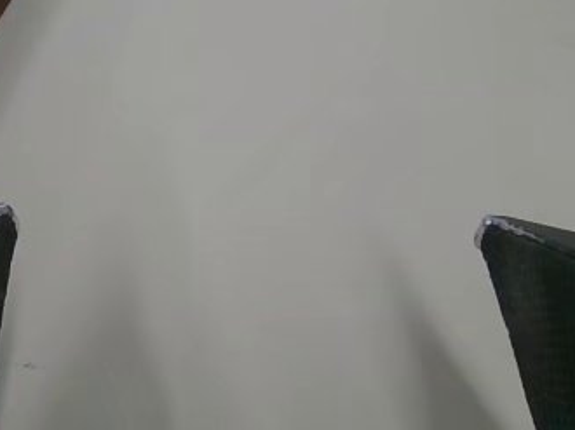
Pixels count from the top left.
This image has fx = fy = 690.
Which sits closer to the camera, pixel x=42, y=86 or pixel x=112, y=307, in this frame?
pixel x=112, y=307

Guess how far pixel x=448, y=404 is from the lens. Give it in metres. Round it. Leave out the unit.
0.12

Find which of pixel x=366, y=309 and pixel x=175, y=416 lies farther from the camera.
pixel x=366, y=309

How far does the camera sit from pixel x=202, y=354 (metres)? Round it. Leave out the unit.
0.12

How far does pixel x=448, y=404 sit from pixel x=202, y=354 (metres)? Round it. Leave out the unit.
0.04

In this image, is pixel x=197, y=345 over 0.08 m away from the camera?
yes

